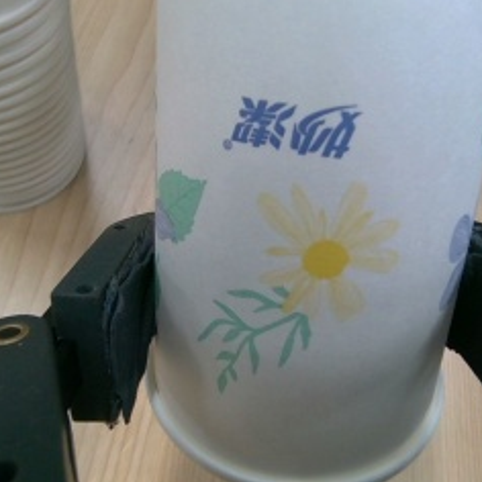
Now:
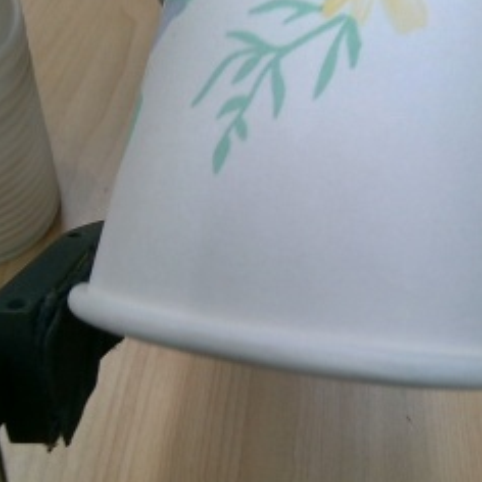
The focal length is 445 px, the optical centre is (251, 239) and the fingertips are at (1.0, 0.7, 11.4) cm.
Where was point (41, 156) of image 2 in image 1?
[73, 103]
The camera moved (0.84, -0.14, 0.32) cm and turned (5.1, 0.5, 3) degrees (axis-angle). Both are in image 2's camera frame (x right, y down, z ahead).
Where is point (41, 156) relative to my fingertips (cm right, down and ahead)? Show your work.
Match in image 1: (73, 103)
Lens distortion: small
Without the rotation = (73, 103) rotated by (-5.1, -0.5, -3) degrees = (67, 154)
Parallax in x = 67 − 41 = 26 px
Pixels from centre = 67 − 251 = -184 px
Depth = (focal length × move right − pixels from centre × move ahead) / parallax = (445 × 0.84 − (-184) × 0.32) / 26 = (373.8 − (-58.88)) / 26 = 432.68 / 26 = 16.6 cm
Right of the camera = (x − centre x) × depth / focal length = (41 − 251) × 16.6 / 445 = -7.8 cm
Down from the camera = (y − centre y) × depth / focal length = (156 − 239) × 16.6 / 445 = -3.1 cm
From the fingertips = (right, down, depth) − fingertips = (-7.8, -3.1, 16.6) − (1.0, 0.7, 11.4) = (-8.8, -3.8, 5.2) cm
Between the fingers? no
